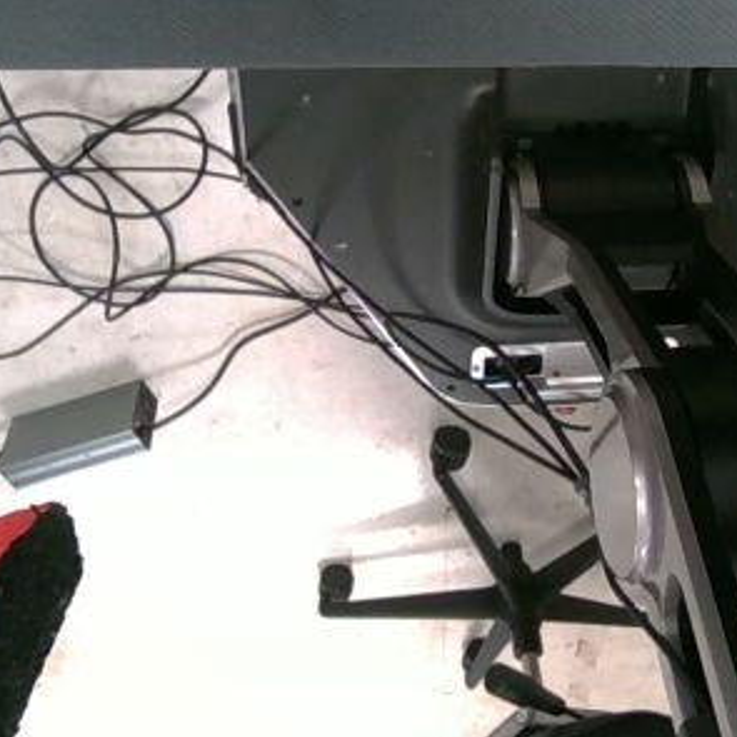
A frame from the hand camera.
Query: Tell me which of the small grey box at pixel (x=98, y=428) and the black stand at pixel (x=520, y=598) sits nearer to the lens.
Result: the small grey box
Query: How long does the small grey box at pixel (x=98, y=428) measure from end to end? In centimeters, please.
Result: 22.3 cm
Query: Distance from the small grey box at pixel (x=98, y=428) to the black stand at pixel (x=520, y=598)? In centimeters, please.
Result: 71.2 cm
